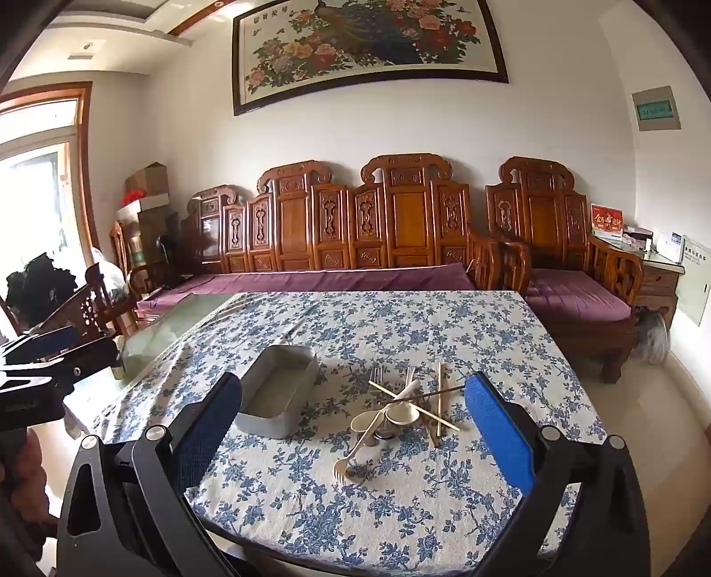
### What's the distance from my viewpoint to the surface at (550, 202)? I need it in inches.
48.0 in

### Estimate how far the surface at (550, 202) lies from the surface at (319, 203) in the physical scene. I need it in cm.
139.6 cm

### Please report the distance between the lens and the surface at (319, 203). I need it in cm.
157.3 cm

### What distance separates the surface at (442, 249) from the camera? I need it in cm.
145.2 cm

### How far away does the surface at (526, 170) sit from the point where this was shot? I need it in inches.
48.0 in

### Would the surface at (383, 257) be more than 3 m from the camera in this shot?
no

